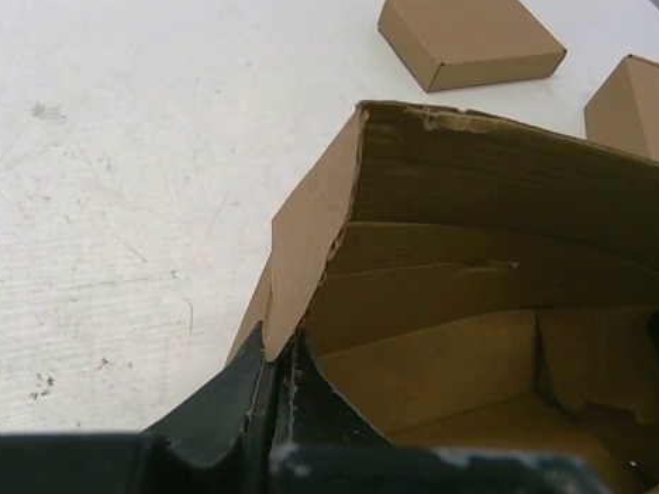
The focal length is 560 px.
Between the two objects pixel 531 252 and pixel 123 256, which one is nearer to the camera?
pixel 531 252

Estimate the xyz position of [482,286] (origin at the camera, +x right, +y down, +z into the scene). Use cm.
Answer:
(5.4, 1.4, 19.7)

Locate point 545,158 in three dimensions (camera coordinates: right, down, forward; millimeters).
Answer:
(47, -19, 124)

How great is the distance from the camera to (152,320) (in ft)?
0.860

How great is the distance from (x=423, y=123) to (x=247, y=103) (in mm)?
285

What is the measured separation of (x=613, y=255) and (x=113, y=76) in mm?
314

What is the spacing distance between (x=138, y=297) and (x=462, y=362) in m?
0.155

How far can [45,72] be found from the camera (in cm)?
34.6

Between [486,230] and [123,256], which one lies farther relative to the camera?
[123,256]

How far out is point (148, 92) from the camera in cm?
35.9

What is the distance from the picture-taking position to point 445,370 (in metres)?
0.229

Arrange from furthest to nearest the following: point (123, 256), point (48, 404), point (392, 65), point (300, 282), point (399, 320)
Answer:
point (392, 65), point (123, 256), point (48, 404), point (399, 320), point (300, 282)

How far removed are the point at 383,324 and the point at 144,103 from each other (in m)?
0.235

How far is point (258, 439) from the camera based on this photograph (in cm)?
7.4

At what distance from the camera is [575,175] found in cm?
13.1

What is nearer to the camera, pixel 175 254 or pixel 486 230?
pixel 486 230

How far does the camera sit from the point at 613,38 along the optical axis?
569 mm

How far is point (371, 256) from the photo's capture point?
0.516ft

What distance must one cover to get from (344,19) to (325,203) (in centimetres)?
39.9

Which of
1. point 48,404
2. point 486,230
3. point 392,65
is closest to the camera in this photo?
point 486,230

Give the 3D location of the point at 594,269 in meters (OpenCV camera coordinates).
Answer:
(0.090, 0.008, 0.192)

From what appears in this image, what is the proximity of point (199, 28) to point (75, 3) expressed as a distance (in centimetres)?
8.9

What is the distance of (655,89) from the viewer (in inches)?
16.24
